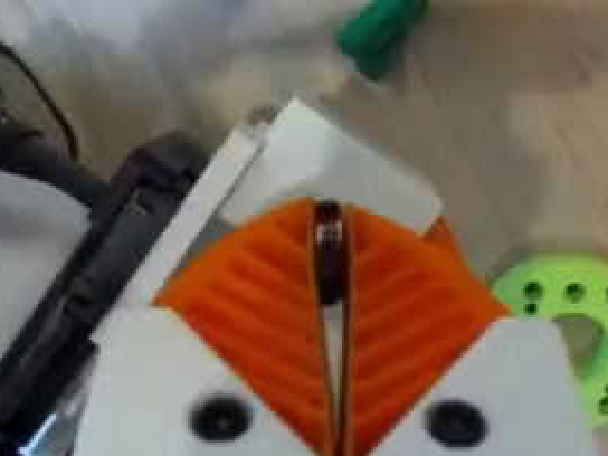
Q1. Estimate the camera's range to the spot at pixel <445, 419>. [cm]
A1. About 11.6 cm.

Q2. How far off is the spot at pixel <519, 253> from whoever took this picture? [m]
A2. Roughly 0.410 m from the viewpoint.

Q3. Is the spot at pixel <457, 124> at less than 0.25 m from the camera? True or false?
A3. False

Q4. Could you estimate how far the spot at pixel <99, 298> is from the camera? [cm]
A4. The depth is 21.9 cm.

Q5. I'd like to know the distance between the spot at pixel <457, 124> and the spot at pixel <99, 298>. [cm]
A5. Close to 23.2 cm.

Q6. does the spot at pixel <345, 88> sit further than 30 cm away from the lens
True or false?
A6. True

